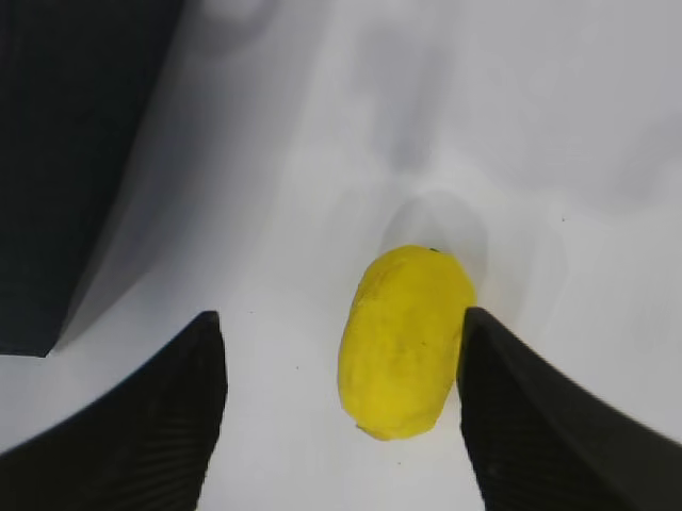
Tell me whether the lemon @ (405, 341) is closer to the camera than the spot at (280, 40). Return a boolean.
true
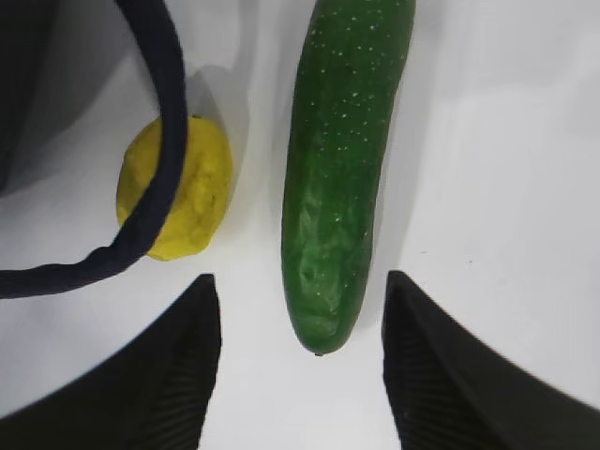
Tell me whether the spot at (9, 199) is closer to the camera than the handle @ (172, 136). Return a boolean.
false
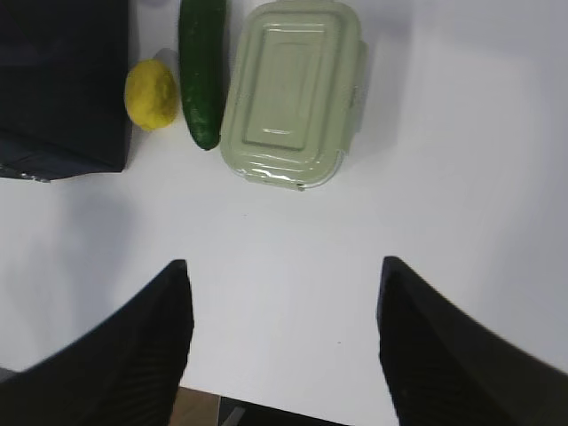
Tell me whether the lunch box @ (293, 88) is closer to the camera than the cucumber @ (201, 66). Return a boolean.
true
